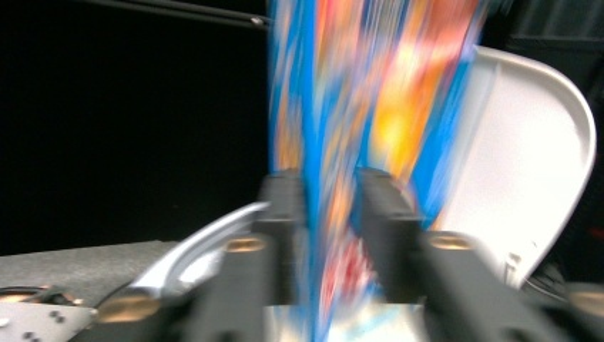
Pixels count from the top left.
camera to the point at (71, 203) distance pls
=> 1080mm.
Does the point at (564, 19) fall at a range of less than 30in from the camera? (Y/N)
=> N
